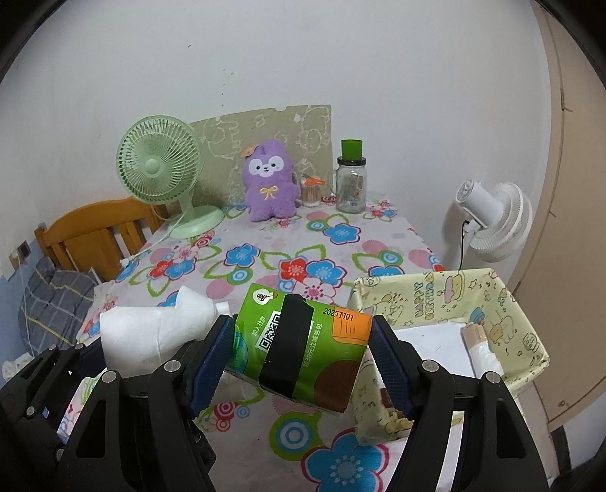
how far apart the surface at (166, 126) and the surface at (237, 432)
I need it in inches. 21.3
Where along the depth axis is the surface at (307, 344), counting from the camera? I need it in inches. 4.2
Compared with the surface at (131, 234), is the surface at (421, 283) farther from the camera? nope
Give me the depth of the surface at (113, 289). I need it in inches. 15.7
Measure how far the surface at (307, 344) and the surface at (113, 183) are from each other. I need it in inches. 35.0
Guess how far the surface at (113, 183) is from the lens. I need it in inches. 23.6
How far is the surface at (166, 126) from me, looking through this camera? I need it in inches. 14.6
